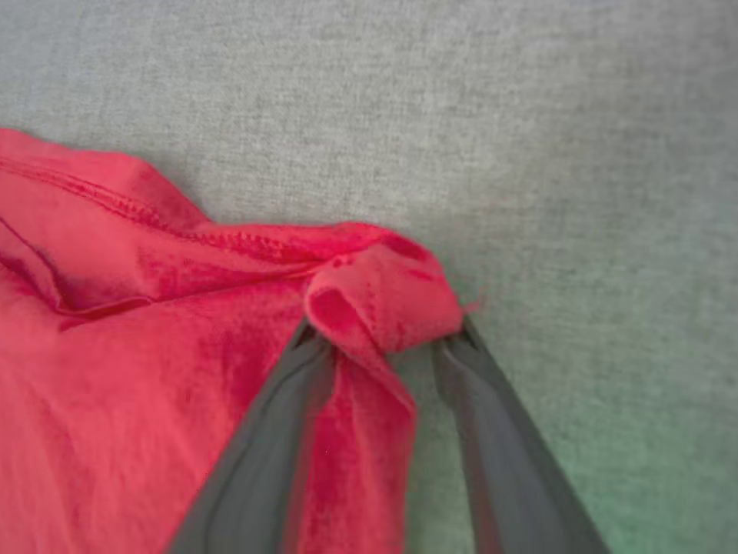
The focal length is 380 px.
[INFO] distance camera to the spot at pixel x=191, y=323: 11cm.
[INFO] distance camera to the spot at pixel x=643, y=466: 8cm.
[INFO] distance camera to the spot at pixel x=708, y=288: 7cm.
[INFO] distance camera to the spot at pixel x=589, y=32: 8cm.
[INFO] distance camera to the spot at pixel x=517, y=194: 8cm.
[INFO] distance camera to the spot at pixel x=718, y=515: 7cm.
